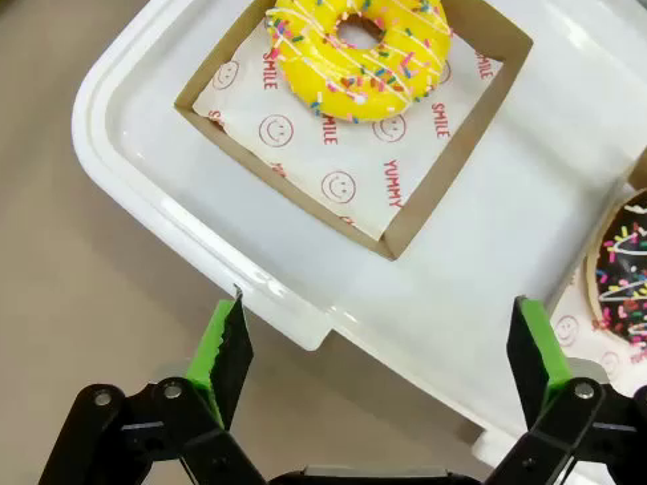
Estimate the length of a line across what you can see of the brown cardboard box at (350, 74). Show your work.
True size ≈ 13.6 cm
Edges: (250, 4), (468, 157)
Size in the image = √((468 - 250)² + (157 - 4)²) = 266 px
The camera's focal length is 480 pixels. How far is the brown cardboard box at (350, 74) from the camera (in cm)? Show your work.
Depth = focal length · true size / size in the image = 480 · 13.6 / 266 = 24.5 cm
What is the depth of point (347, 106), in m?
0.230
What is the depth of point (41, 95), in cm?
24.1
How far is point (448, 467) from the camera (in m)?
0.238
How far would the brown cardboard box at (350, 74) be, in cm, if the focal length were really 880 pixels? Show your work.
Depth = focal length · true size / size in the image = 880 · 13.6 / 266 = 45.0 cm
